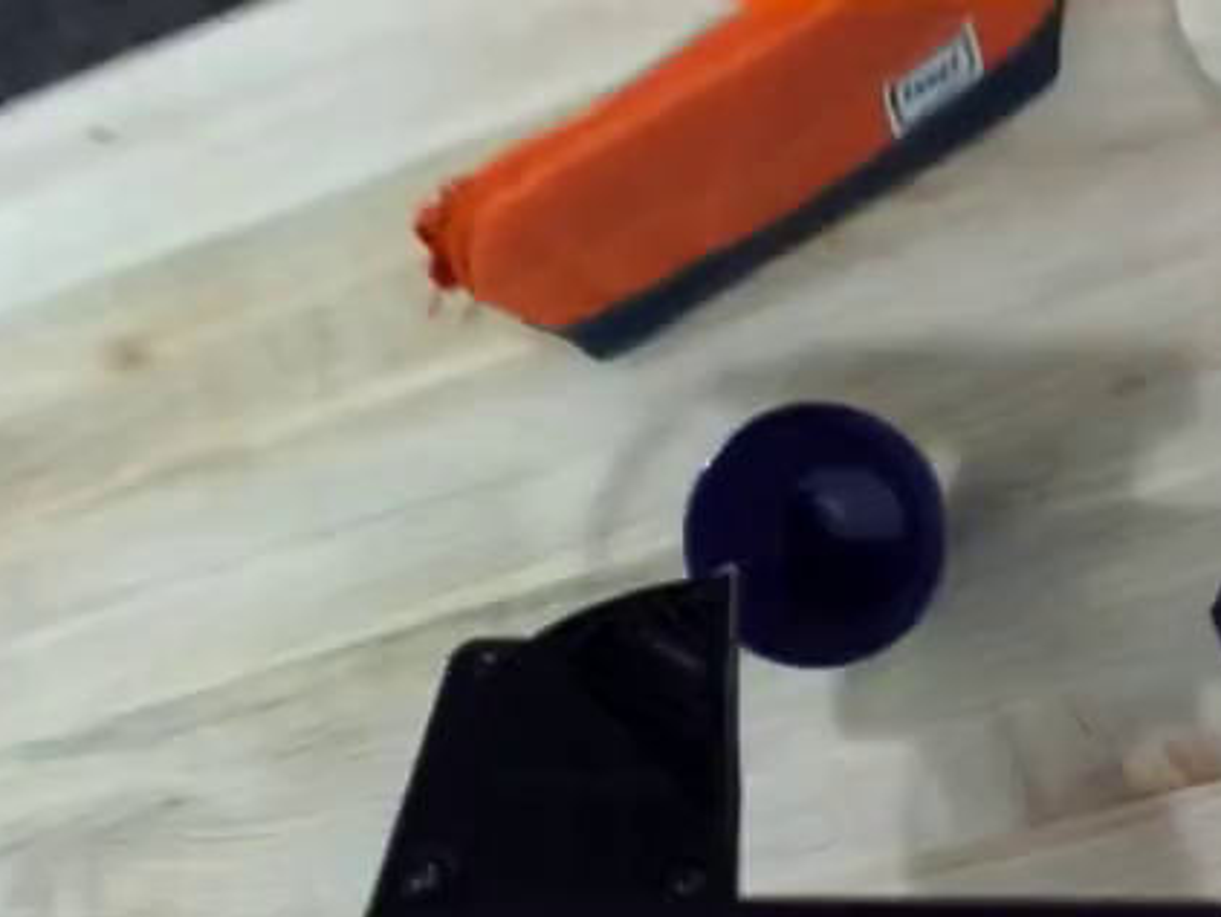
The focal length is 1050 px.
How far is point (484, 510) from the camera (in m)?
0.431
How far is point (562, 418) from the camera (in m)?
0.426
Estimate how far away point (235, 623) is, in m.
0.451
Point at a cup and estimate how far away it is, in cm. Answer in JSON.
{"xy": [817, 530], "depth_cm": 34.7}
